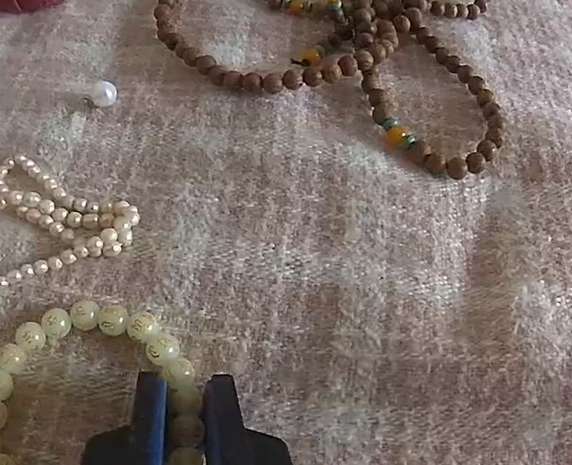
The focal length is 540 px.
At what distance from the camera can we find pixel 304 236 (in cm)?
14.7

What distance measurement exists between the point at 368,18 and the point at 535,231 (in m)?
0.096

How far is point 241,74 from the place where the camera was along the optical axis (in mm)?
174

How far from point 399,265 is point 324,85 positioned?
2.79 inches

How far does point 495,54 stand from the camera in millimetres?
200

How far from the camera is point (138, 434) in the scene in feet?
0.301

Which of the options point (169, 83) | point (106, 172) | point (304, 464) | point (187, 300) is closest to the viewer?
point (304, 464)

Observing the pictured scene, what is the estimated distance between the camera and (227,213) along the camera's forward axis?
0.493 feet

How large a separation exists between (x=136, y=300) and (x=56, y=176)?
0.051 metres

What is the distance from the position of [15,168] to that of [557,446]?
6.87 inches

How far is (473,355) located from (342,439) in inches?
1.58

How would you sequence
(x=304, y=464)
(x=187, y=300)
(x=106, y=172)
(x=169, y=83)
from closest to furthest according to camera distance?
(x=304, y=464), (x=187, y=300), (x=106, y=172), (x=169, y=83)

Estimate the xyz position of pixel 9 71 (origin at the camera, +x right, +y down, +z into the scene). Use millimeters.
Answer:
(-102, -62, 180)

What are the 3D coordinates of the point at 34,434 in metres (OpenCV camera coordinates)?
(-0.057, 0.048, 0.111)

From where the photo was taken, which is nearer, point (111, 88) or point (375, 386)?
point (375, 386)

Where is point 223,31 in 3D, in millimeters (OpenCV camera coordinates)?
(-21, -76, 194)

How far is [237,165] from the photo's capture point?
16.0 centimetres

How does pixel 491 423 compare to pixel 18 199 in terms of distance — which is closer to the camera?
pixel 491 423

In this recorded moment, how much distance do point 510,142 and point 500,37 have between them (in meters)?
0.063

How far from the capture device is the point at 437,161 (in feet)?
0.533

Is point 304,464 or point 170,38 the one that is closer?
point 304,464

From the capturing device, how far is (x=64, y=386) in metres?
0.119

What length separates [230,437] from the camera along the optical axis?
9.4 cm
